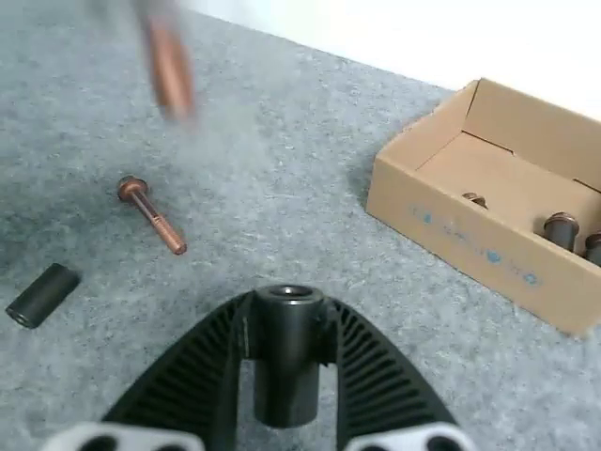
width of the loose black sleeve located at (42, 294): 0.019 m.
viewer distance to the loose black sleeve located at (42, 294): 0.233 m.
